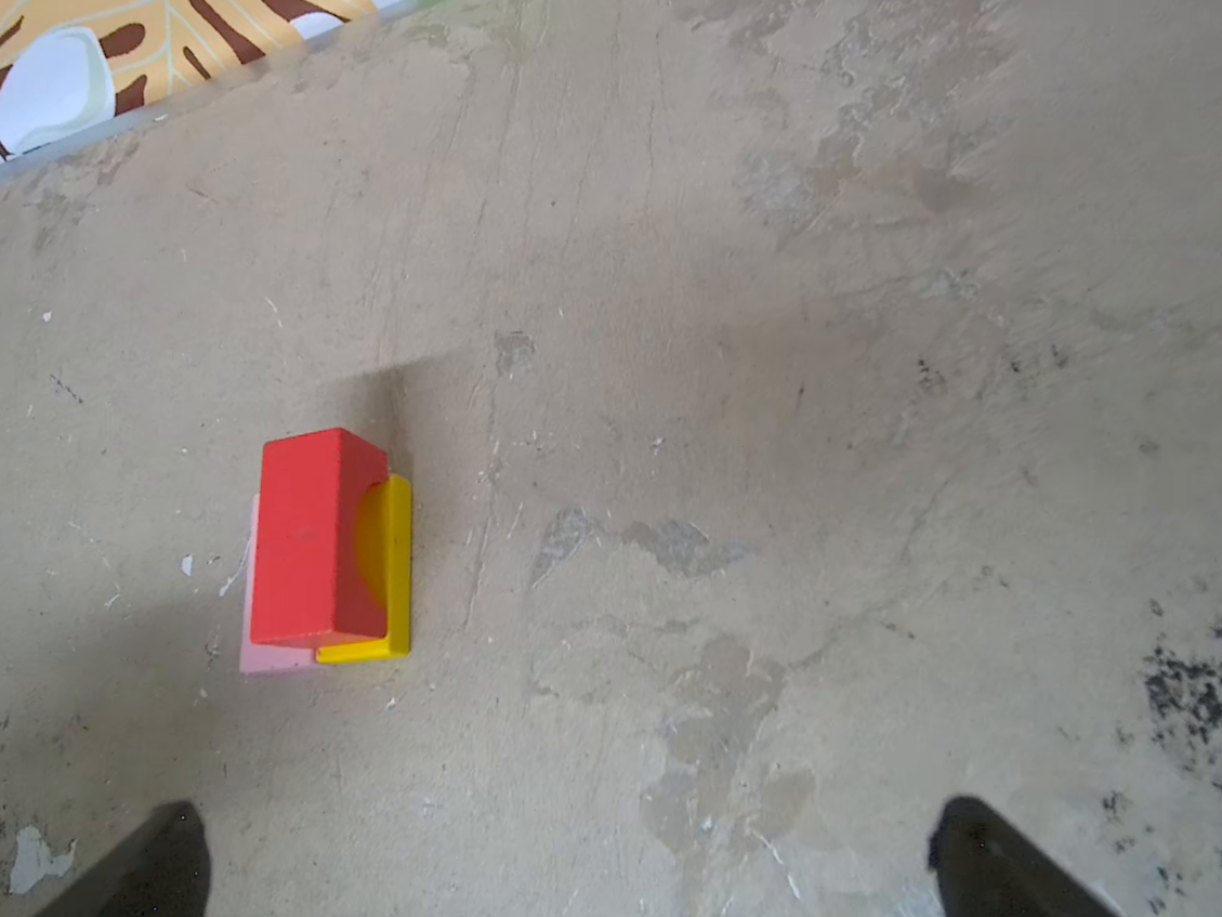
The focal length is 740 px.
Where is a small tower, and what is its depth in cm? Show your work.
Pixel: (323, 547)
Opposite edges: (254, 549), (412, 552)
Span in the image = sqrt((412 - 254)^2 + (552 - 549)^2) = 158 px
True span: about 5.1 cm
Distance = focal length * true span / span in the image = 740 * 5.1 / 158 = 23.9 cm
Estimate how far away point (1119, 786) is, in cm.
18.3
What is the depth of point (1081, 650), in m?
0.19
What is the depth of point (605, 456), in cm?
25.1
